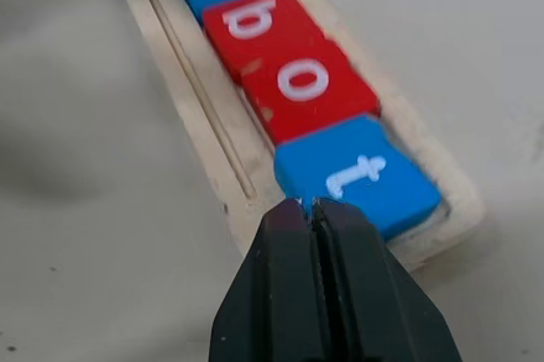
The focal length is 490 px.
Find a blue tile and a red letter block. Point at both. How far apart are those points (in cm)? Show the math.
Blue tile: pixel (346, 163), depth ≈ 11.6 cm
Red letter block: pixel (303, 90), depth ≈ 14.2 cm
Gap in the image plane ≈ 2.3 cm
Depth gap = 14.2 − 11.6 = 2.6 cm
Distance = √(gap in the image plane² + depth gap²) = √(2.3² + 2.6²) = 3.5 cm
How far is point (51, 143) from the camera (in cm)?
15.0
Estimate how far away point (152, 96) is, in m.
0.158
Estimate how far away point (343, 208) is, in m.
0.088
